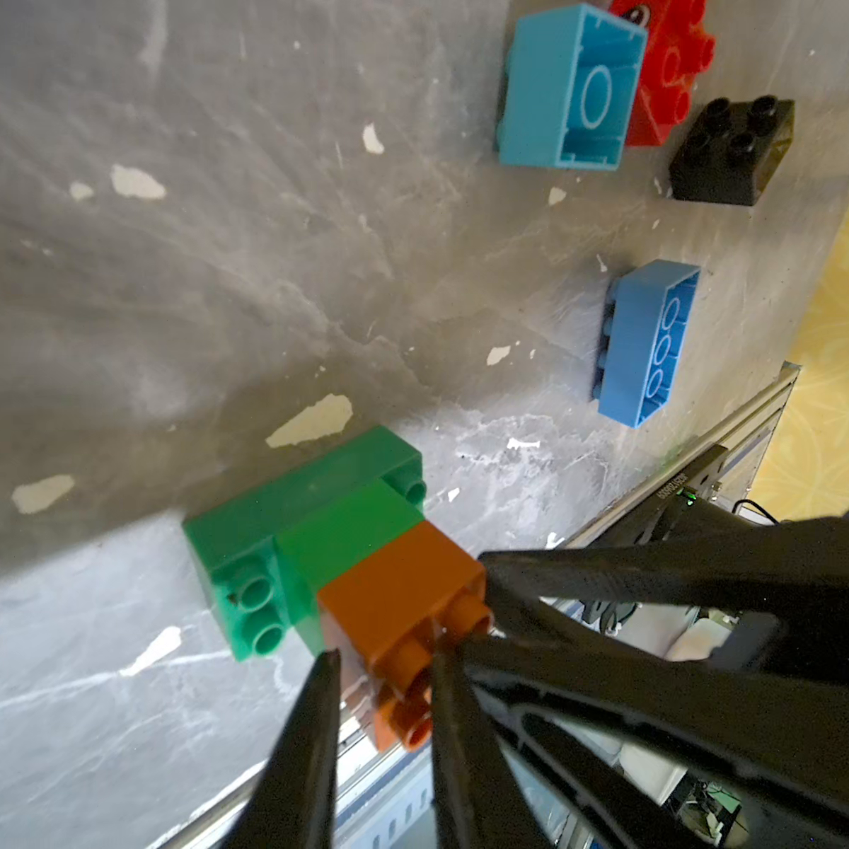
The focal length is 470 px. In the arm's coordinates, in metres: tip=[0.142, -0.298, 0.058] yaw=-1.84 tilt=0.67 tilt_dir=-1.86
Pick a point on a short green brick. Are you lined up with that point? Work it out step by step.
Short green brick: pixel (342, 545)
Where the gripper would land if lowered straight down: (377, 680)
Offset right in the image ~ 0.006 m, after correcting for the viewing angle (in raw pixels, the point is left of the landing spot)
Offset up in the image ~ 0.014 m
Image right, in the arm's axes = (cos(yaw), sin(yaw)) = (cos(-1.84), sin(-1.84)) = (-0.266, -0.964)
Image up, in the arm's axes = (-sin(yaw), cos(yaw)) = (0.964, -0.266)
Move = offset right * image right + offset up * image up = 0.006 * (-0.266, -0.964) + 0.014 * (0.964, -0.266) = (0.012, -0.010) m
Goal = tip + move = (0.142, -0.298) + (0.012, -0.010) = (0.154, -0.308) m
Length of the move = sqrt(0.012**2 + (-0.010)**2) = 0.016 m
Lined up (within 0.02 m)? 0.016 < 0.02, so yes
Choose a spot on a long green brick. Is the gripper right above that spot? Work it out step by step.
Long green brick: pixel (252, 529)
Where the gripper would land if lowered straight down: (377, 680)
Offset right in the image ~ -0.007 m
Offset up in the image ~ 0.014 m
Image right, in the arm's axes = (cos(yaw), sin(yaw)) = (cos(-1.84), sin(-1.84)) = (-0.266, -0.964)
Image up, in the arm's axes = (-sin(yaw), cos(yaw)) = (0.964, -0.266)
Move = offset right * image right + offset up * image up = -0.007 * (-0.266, -0.964) + 0.014 * (0.964, -0.266) = (0.015, 0.003) m
Goal = tip + move = (0.142, -0.298) + (0.015, 0.003) = (0.157, -0.295) m
Length of the move = sqrt(0.015**2 + 0.003**2) = 0.015 m
Lined up (within 0.02 m)? 0.015 < 0.02, so yes
